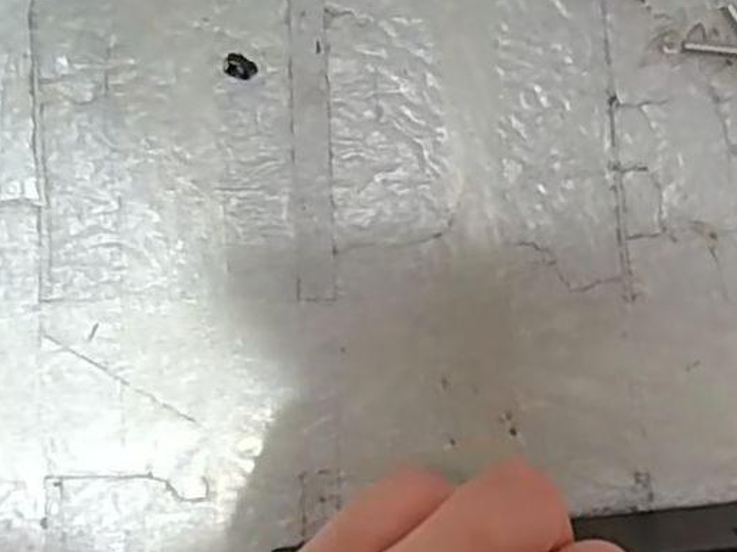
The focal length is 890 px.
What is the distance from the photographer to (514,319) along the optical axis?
0.215 metres

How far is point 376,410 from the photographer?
0.213 meters

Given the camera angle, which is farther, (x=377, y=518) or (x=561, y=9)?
(x=561, y=9)

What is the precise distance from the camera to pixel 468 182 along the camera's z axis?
0.216 meters

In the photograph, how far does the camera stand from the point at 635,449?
21.7 centimetres

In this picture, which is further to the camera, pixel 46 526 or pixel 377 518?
pixel 46 526

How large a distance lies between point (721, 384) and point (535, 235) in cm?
5.8

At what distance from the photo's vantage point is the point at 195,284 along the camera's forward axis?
0.209 meters

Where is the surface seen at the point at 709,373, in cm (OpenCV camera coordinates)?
(8.3, 2.4, 21.8)

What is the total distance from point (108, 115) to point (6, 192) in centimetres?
3.0

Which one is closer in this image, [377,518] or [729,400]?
[377,518]

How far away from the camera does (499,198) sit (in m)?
0.216

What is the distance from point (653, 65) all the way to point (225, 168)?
10.9 cm

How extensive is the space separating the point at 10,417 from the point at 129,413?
2.8cm

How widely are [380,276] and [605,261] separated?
5.5cm

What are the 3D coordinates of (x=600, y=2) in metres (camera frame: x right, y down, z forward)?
(0.057, -0.068, 0.221)

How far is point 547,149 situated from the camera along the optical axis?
21.8cm

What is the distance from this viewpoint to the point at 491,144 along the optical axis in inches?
8.52

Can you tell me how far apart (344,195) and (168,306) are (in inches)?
1.96

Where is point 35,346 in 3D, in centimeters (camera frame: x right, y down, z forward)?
(-7.8, 1.6, 20.6)

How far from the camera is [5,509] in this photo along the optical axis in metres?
0.206
